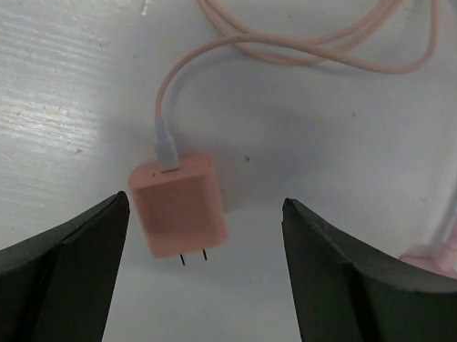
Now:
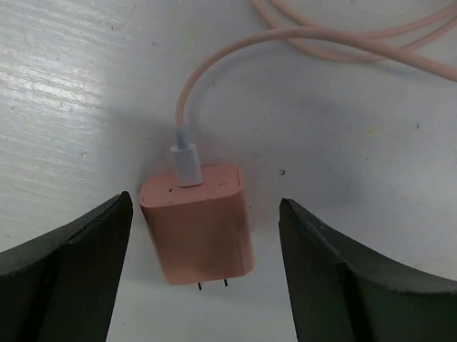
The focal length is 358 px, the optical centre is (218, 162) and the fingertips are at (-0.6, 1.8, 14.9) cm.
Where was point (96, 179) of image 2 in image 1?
[90, 173]
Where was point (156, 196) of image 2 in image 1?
[141, 180]
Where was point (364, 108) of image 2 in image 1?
[309, 102]
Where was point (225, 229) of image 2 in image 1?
[201, 203]
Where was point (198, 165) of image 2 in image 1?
[176, 153]
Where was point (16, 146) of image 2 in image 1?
[21, 146]
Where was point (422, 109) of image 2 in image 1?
[356, 100]
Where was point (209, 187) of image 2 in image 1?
[186, 170]
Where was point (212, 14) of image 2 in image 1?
[180, 30]
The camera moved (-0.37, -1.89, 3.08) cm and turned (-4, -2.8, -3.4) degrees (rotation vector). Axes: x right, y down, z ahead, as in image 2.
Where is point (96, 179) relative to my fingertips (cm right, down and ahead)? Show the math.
Same point in image 1: (90, 173)
Lens distortion: small
Without the rotation = (90, 173) rotated by (4, 2.8, 3.4) degrees = (110, 141)
Shift in y = 141 - 179 = -38 px
Pixels from centre = 141 - 162 = -21 px
Depth = (focal length × move down - pixels from centre × move ahead) / shift = (358 × (-1.89) - (-21) × 3.08) / (-38) = (-676.62 - (-64.68)) / (-38) = -611.94 / (-38) = 16.1 cm
Right of the camera = (x - centre x) × depth / focal length = (96 - 218) × 16.1 / 358 = -5.5 cm
Down from the camera = (y - centre y) × depth / focal length = (179 - 162) × 16.1 / 358 = 0.8 cm
From the fingertips = (right, down, depth) - fingertips = (-5.5, 0.8, 16.1) - (-0.6, 1.8, 14.9) = (-4.9, -1.0, 1.2) cm
Between the fingers? maybe
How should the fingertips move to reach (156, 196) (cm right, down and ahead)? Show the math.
Same point in image 1: (141, 180)
Lens distortion: small
Without the rotation = (141, 180) rotated by (4, 2.8, 3.4) degrees = (159, 151)
Shift in y = 151 - 196 = -45 px
Pixels from centre = 151 - 162 = -11 px
Depth = (focal length × move down - pixels from centre × move ahead) / shift = (358 × (-1.89) - (-11) × 3.08) / (-45) = (-676.62 - (-33.88)) / (-45) = -642.74 / (-45) = 14.3 cm
Right of the camera = (x - centre x) × depth / focal length = (156 - 218) × 14.3 / 358 = -2.5 cm
Down from the camera = (y - centre y) × depth / focal length = (196 - 162) × 14.3 / 358 = 1.4 cm
From the fingertips = (right, down, depth) - fingertips = (-2.5, 1.4, 14.3) - (-0.6, 1.8, 14.9) = (-1.9, -0.4, -0.6) cm
Between the fingers? yes
